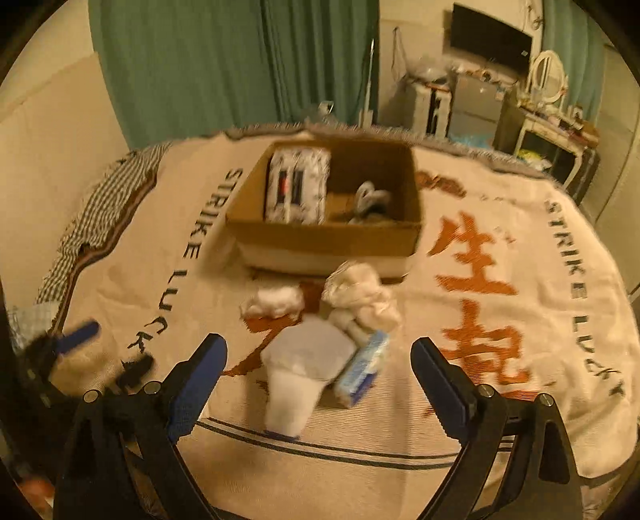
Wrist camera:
Measured from the camera, the surface at (251,129) is 58.8 cm away.
Along the camera's viewing axis, the surface at (191,265) is 37.2 cm out.
A straight line from the surface at (260,302) to the surface at (251,129) would be 53.4 cm long.
The camera sees the surface at (359,353) at a depth of 21.3 cm.
A straight line from the surface at (191,265) to the surface at (387,449) would be 38.2 cm long.
When the surface at (387,449) and the surface at (419,79) are compared by distance to the camera, the closer is the surface at (387,449).
